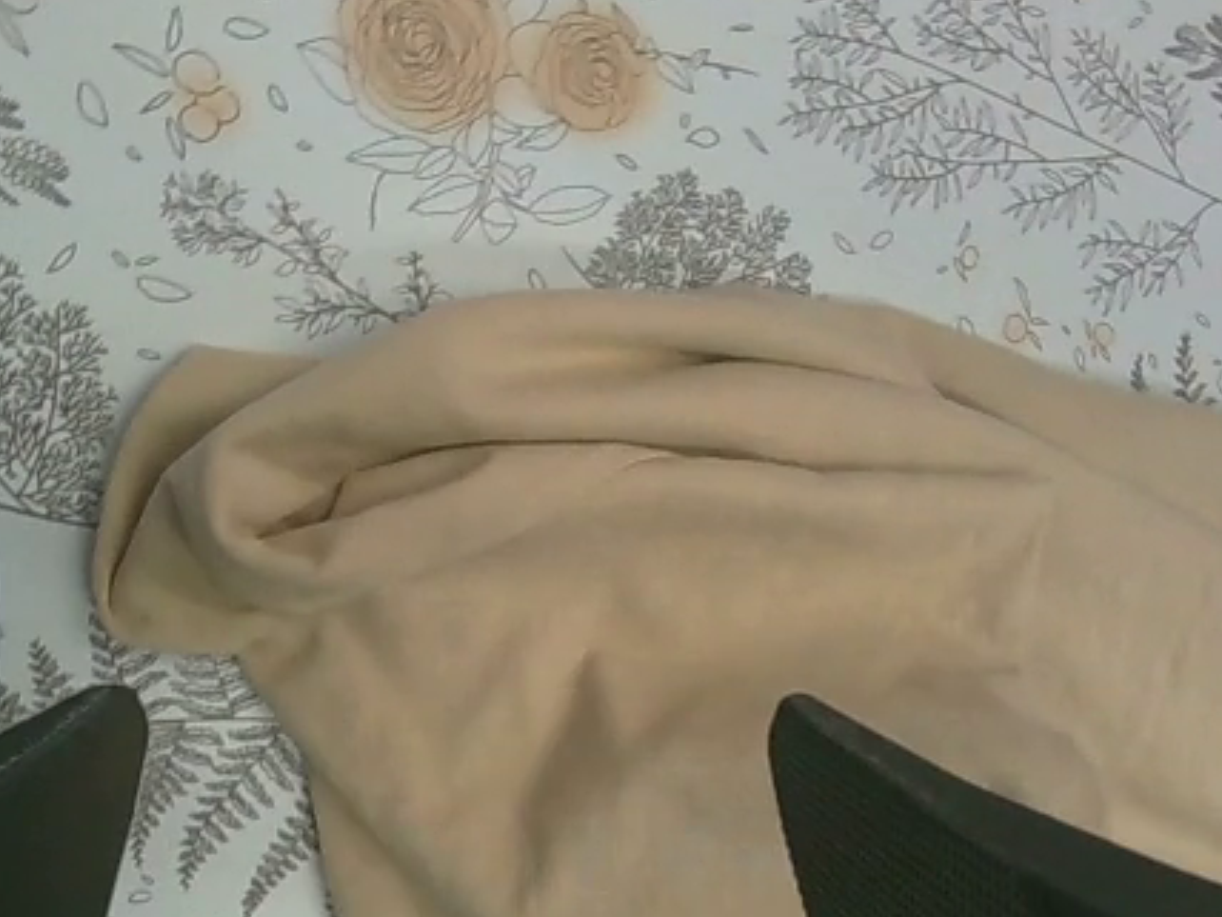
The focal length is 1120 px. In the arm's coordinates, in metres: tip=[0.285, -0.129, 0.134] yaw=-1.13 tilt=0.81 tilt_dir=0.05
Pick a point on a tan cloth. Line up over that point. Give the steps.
Tan cloth: at (526, 547)
Going straight down, the gripper lands at: (279, 606)
Error right in the image ≈ 0.056 m
Error up in the image ≈ 0.011 m
Image right, in the arm's axes = (cos(yaw), sin(yaw)) = (cos(-1.13), sin(-1.13)) = (0.427, -0.904)
Image up, in the arm's axes = (-sin(yaw), cos(yaw)) = (0.904, 0.427)
Move = error right * image right + error up * image up = 0.056 * (0.427, -0.904) + 0.011 * (0.904, 0.427) = (0.034, -0.046) m
Target = tip + move = (0.285, -0.129) + (0.034, -0.046) = (0.319, -0.175) m
Distance to move = sqrt(0.034^2 + (-0.046)^2) = 0.057 m
Lined up to begin with (within 0.02 m)? 0.057 >= 0.02, so no
